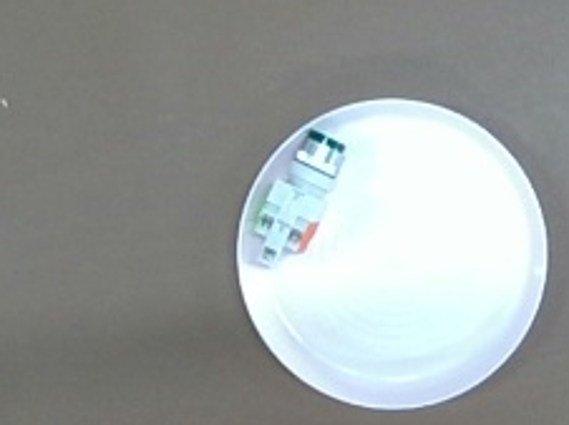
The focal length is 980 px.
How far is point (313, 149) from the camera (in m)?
0.56
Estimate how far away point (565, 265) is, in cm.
59.4
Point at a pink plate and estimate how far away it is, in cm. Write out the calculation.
Location: (434, 272)
Edge pixels: (236, 235), (546, 274)
Span in the image = sqrt((546 - 236)**2 + (274 - 235)**2) = 312 px
True span ~ 18.5 cm
Depth = focal length * true span / span in the image = 980 * 18.5 / 312 = 58.1 cm
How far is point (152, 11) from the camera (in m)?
0.58
